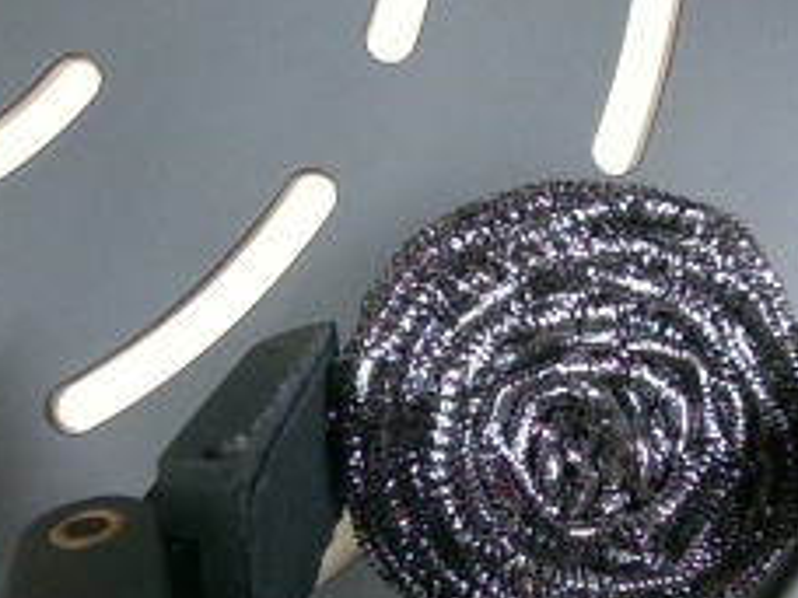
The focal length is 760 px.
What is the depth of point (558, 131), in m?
0.12
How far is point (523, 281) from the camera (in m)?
0.07
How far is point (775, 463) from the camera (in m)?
0.08
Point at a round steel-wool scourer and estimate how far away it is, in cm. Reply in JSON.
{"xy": [568, 400], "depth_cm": 7.1}
